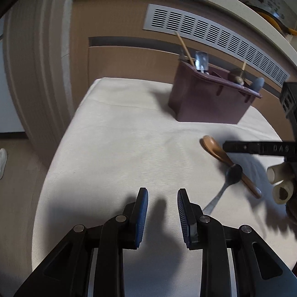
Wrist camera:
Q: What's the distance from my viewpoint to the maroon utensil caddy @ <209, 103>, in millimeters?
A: 229 mm
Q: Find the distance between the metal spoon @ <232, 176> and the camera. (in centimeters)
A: 18.1 cm
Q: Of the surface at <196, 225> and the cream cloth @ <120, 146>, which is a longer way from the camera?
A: the cream cloth @ <120, 146>
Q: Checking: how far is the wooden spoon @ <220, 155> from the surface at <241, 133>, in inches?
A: 5.3 in
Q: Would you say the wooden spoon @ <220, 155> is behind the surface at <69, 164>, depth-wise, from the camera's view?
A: yes
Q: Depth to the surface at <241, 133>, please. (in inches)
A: 10.9 in
